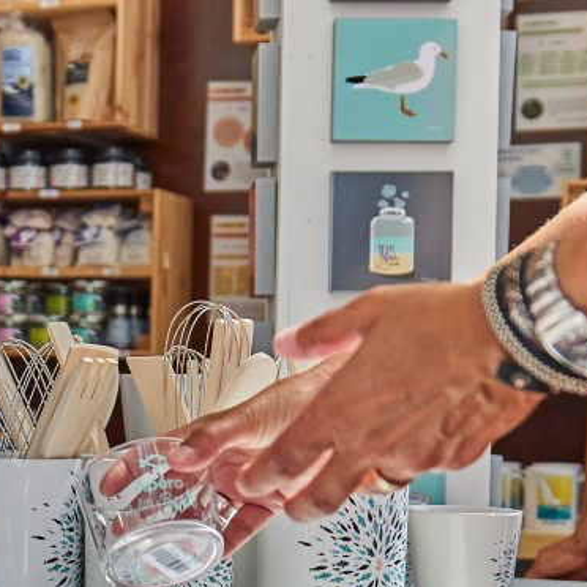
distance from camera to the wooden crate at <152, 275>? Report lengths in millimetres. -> 3822 mm.
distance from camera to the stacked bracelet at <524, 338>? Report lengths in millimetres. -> 1223 mm.
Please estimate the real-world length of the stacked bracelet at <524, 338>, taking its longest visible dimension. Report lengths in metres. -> 0.074 m.
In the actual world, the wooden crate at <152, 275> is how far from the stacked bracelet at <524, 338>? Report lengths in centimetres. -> 261.5 cm.
